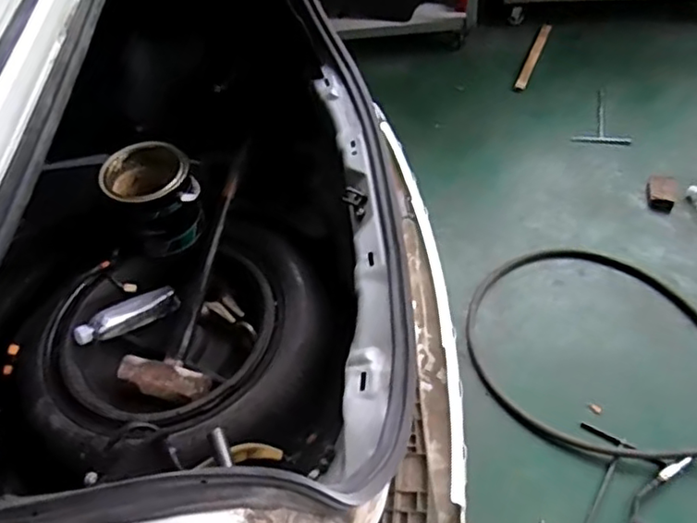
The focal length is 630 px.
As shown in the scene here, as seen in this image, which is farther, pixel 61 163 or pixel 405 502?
pixel 61 163

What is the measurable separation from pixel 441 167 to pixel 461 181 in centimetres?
9.2

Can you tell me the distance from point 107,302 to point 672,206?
1633 millimetres

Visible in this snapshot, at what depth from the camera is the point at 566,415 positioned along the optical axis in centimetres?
146.5

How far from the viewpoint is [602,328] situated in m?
1.632

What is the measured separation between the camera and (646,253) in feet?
5.926

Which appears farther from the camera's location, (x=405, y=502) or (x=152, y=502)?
(x=405, y=502)

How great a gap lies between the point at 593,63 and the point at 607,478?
1735 millimetres

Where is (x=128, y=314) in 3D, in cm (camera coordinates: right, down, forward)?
(-42.6, 10.3, 121.3)

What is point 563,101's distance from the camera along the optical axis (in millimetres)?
2336

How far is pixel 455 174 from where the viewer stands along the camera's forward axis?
2097 millimetres

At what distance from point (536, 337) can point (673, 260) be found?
0.497 metres

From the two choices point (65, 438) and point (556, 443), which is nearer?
point (65, 438)

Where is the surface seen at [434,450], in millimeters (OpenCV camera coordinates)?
(130, 285, 943)

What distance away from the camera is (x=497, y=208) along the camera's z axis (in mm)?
2001

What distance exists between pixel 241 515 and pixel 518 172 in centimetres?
185.8

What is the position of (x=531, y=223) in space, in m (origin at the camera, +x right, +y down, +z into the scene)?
(0.570, -0.120, 1.952)

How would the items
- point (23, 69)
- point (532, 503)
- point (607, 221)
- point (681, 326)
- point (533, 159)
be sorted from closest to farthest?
point (23, 69), point (532, 503), point (681, 326), point (607, 221), point (533, 159)

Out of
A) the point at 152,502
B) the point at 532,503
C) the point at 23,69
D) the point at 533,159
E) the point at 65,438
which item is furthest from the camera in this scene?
the point at 533,159

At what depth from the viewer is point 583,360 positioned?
155.8cm

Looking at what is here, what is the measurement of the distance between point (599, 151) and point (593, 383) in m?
0.964

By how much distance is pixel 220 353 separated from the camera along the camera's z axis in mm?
1169

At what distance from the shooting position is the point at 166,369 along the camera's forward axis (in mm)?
1078
